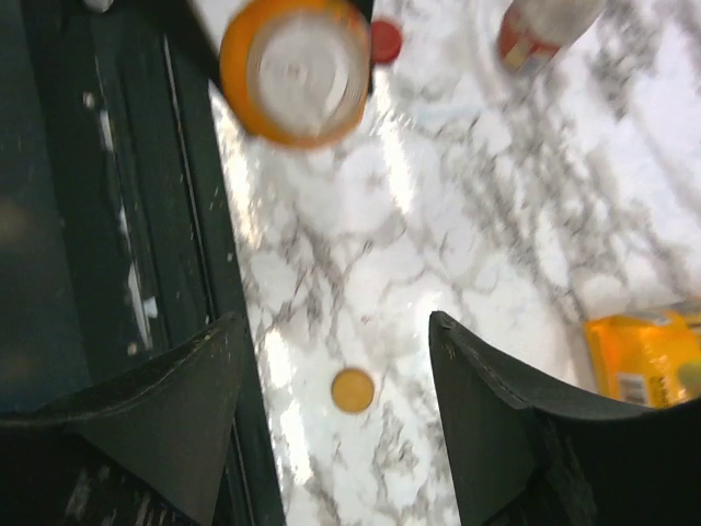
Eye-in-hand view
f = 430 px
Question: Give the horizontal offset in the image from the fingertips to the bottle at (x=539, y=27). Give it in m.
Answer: Right: 0.153 m.

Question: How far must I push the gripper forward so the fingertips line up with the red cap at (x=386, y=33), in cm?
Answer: 33.9 cm.

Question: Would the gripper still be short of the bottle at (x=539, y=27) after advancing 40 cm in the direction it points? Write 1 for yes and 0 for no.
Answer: 0

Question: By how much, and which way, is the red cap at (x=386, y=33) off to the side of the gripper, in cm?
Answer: Right: 3.9 cm.

